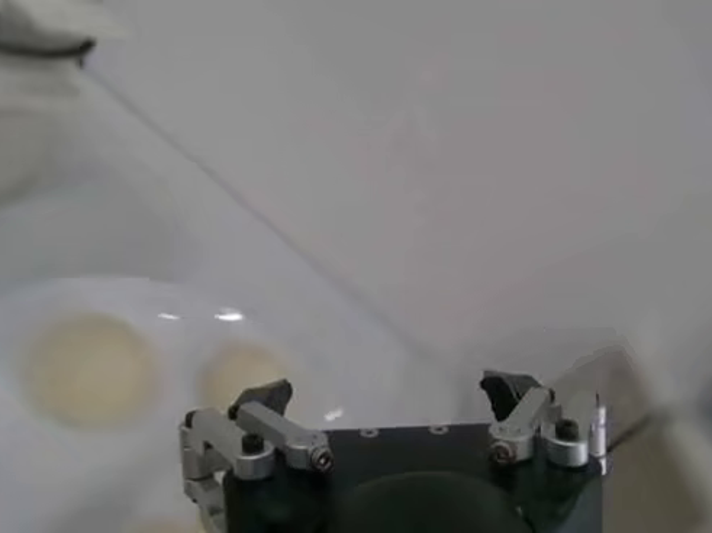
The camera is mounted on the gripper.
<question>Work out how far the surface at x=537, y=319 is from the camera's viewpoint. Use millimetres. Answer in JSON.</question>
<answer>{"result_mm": 644}</answer>
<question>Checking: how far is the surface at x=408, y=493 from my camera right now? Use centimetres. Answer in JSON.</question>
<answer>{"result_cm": 12.8}</answer>
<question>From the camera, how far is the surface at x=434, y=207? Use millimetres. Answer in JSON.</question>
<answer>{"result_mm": 632}</answer>
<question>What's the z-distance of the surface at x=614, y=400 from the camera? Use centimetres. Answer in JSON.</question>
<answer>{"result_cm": 57.9}</answer>
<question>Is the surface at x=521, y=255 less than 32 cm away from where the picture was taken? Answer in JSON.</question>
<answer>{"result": false}</answer>
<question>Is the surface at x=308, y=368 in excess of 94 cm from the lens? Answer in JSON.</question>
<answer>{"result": false}</answer>
